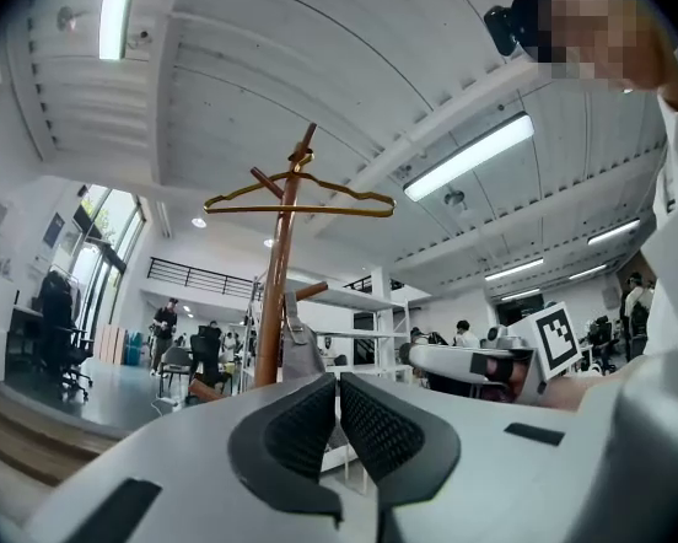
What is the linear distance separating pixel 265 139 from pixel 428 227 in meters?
2.384

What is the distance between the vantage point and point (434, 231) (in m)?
2.683

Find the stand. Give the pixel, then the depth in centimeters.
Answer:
[276, 296], 26.4 centimeters

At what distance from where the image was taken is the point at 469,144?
3.499 feet

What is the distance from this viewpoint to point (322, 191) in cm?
204.2

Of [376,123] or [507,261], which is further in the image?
[507,261]

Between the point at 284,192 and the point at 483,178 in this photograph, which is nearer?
the point at 284,192

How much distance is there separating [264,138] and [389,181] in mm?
1317

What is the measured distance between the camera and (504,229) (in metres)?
2.246

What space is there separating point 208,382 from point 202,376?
121mm

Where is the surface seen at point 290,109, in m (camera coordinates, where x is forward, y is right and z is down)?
(1.188, -0.377, -1.286)

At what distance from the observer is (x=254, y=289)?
1876 mm

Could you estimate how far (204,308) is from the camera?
21.440 ft

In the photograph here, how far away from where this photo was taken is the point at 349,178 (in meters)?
1.876

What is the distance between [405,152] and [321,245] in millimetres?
1692

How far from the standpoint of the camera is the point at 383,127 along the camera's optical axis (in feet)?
4.375

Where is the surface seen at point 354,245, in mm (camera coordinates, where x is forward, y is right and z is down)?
(3128, 260, -450)

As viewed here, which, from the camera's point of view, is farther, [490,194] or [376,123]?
[490,194]
